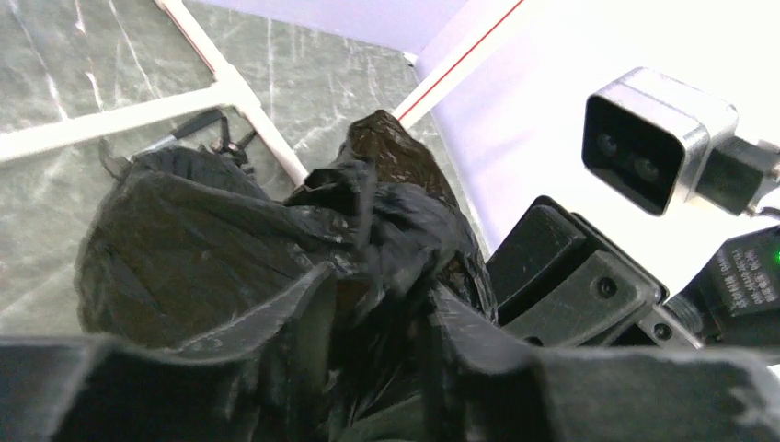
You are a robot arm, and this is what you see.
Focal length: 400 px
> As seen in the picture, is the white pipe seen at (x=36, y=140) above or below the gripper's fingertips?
above
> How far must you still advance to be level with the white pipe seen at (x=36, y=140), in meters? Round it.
0.22 m
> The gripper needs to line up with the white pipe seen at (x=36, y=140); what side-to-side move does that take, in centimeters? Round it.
left by 34 cm
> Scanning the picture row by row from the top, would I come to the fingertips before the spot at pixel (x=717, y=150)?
no
